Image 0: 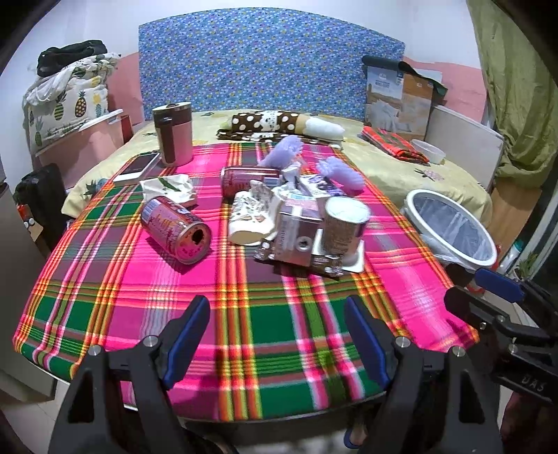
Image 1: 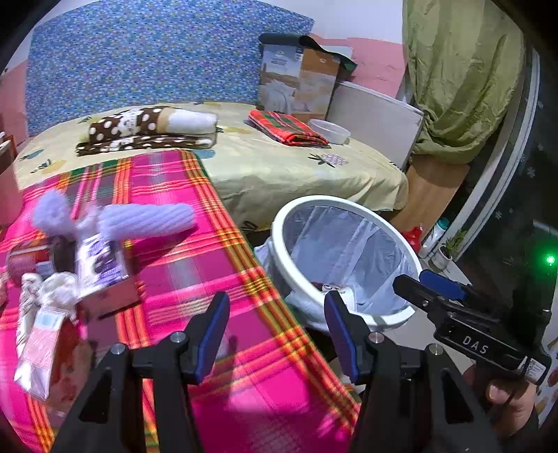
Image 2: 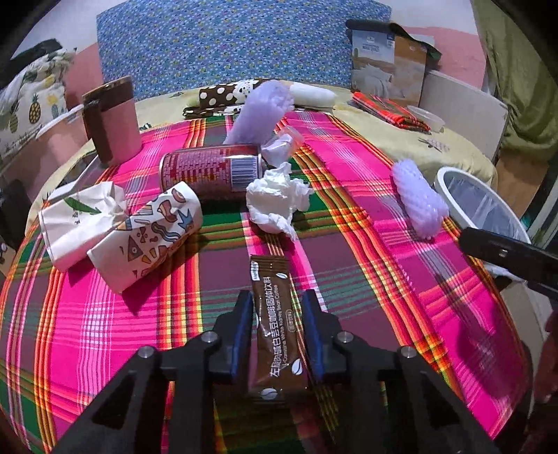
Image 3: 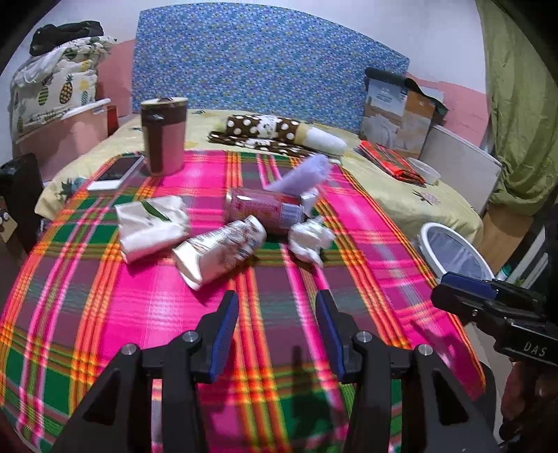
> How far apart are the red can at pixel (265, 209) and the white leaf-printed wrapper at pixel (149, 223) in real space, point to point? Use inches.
4.8
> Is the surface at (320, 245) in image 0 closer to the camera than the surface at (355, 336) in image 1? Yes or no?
No
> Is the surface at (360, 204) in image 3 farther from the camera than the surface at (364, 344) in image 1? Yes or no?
Yes
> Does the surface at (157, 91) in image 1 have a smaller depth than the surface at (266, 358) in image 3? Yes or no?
No
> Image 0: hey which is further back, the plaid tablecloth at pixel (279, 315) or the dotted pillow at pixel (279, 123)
dotted pillow
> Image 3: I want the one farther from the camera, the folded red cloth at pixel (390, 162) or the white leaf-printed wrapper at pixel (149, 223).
folded red cloth
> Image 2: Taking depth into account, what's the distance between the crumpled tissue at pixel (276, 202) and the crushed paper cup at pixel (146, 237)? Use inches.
3.4
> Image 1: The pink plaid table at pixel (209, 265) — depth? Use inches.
8.4
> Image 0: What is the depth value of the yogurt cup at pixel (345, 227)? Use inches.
7.9
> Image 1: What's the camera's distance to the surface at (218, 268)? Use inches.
8.4
